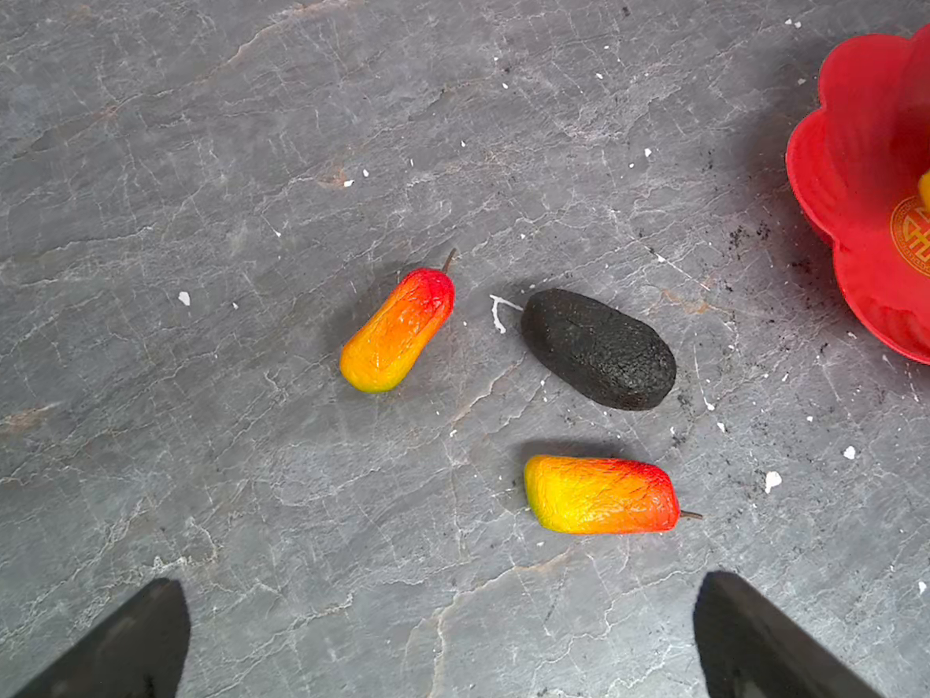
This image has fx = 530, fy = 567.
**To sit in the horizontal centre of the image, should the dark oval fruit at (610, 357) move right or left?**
Left

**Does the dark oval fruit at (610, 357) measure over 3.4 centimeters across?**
Yes

